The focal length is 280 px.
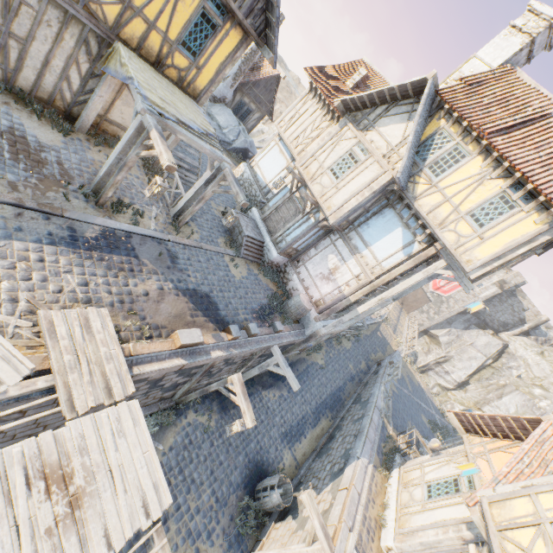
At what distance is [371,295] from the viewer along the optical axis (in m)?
14.5

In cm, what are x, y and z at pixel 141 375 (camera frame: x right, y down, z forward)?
(-306, 224, 627)

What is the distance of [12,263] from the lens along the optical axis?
5.48 meters

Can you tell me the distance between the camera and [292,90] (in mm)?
69562

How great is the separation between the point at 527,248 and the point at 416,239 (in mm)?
3382

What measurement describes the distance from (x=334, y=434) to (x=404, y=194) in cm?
1196

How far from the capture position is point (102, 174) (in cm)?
777

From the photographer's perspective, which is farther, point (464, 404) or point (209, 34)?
point (464, 404)

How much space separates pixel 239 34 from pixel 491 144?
917cm

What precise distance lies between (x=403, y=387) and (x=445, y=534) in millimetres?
13140

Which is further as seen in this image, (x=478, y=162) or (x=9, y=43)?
(x=478, y=162)

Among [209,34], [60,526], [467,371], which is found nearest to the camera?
[60,526]

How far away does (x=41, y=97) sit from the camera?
27.1 ft

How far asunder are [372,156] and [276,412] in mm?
12347

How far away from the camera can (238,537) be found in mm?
9047

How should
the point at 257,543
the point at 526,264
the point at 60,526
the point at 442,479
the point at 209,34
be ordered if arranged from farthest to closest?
the point at 526,264, the point at 442,479, the point at 257,543, the point at 209,34, the point at 60,526

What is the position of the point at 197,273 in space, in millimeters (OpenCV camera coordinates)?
(-2770, -106, 9688)

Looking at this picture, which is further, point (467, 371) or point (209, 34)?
point (467, 371)

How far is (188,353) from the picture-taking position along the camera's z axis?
7461 millimetres

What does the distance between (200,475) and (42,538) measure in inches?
252

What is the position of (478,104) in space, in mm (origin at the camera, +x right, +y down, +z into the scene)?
(7502, -6378, 10281)

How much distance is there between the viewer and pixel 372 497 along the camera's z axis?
1016 centimetres

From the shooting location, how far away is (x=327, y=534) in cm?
749
